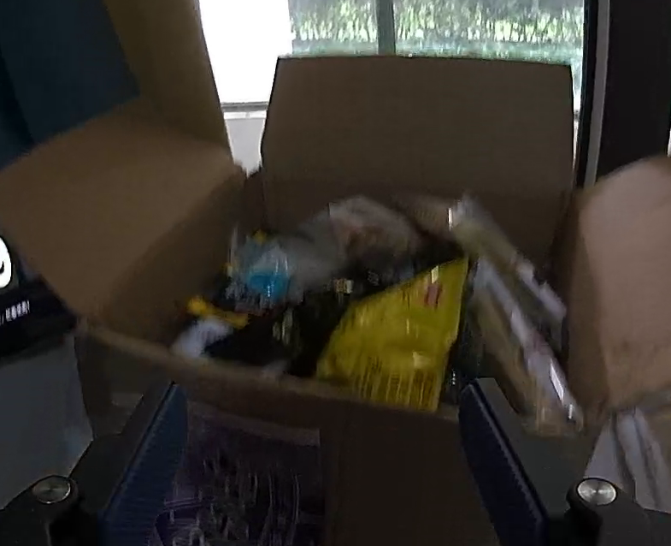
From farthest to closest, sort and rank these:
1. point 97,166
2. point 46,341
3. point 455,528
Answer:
point 46,341
point 97,166
point 455,528

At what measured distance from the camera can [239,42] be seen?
1.866 meters

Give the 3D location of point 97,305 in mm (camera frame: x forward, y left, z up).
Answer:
(283, 137, -20)

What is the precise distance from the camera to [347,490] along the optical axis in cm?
23.0

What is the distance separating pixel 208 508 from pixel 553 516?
0.216 meters

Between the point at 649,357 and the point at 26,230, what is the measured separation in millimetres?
338

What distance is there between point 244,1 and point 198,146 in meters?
1.635

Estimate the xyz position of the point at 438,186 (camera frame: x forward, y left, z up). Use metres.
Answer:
(0.408, -0.081, 0.067)

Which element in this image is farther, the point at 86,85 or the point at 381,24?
the point at 381,24

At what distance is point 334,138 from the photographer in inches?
17.07

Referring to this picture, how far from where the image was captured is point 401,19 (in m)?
1.681

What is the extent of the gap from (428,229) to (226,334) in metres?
0.152

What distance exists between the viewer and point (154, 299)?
1.095 ft

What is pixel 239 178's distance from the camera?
439 millimetres

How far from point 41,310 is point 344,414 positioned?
353 mm

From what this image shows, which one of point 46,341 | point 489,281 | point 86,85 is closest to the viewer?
point 489,281

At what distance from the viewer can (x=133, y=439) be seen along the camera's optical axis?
90mm

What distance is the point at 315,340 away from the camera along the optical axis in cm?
30.8

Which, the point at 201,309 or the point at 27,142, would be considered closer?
the point at 201,309

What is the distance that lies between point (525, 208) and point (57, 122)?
0.416 m

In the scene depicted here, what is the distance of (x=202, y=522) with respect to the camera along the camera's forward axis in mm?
240

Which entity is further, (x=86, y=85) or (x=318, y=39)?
(x=318, y=39)

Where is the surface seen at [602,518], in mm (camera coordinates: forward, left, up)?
(67, -41, -38)
